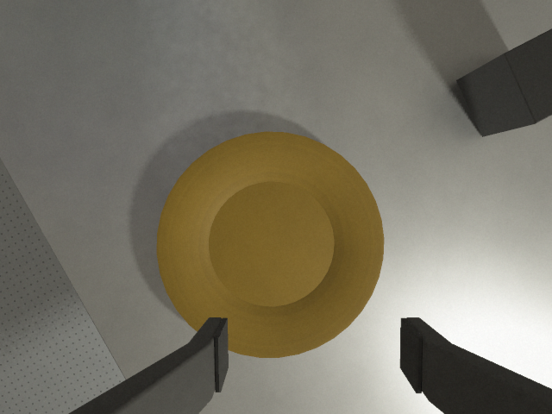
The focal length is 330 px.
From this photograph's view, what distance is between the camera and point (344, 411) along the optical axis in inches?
13.10

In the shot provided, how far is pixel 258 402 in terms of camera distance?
12.87 inches

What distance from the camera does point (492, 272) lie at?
0.336 m

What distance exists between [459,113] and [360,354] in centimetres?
26.3

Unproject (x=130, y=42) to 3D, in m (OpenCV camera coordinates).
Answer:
(-0.136, -0.154, 0.305)

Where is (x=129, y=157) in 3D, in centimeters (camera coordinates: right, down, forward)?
(-13.9, -4.7, 30.9)

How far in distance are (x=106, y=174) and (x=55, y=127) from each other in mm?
63

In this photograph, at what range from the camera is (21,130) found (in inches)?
11.91

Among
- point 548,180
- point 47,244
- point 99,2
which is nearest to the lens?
point 99,2

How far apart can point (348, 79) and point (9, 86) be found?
0.318 m

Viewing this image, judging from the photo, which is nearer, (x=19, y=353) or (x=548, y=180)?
(x=548, y=180)

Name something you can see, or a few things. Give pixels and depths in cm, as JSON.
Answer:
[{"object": "box", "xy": [511, 87], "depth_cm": 27.0}, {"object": "plate", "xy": [271, 243], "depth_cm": 31.7}]

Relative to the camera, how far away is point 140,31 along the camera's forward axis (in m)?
0.305

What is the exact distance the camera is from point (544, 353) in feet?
1.125

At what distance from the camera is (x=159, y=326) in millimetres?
318

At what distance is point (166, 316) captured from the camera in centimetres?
31.8

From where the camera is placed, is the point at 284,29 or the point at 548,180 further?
the point at 548,180

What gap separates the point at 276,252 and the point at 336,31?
0.222m
